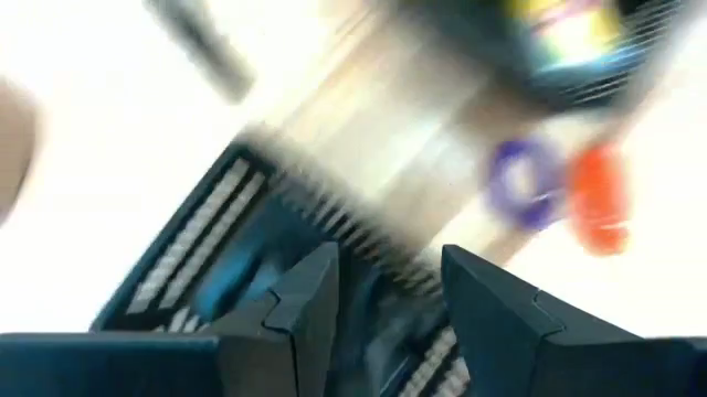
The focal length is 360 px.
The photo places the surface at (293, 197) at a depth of 207 mm.
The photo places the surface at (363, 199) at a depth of 213 mm.
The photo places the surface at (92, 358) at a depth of 36 mm.
